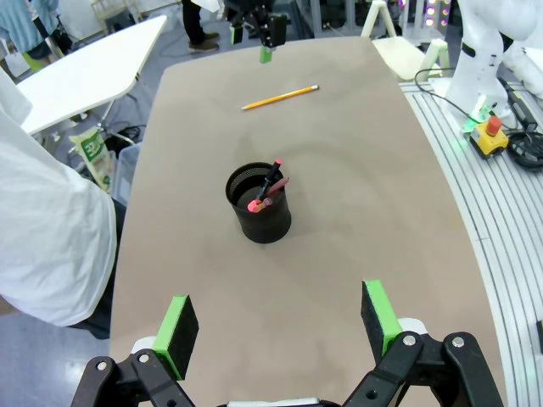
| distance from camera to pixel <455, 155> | 67.7 centimeters. |
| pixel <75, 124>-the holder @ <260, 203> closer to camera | The holder @ <260, 203>. |
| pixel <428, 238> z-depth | 44.5 centimeters. |
